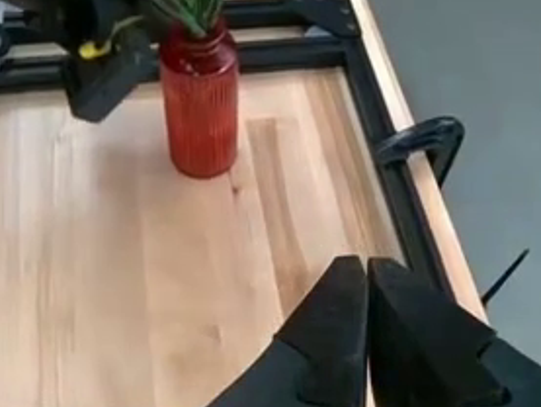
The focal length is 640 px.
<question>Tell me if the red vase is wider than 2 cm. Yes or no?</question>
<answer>Yes.</answer>
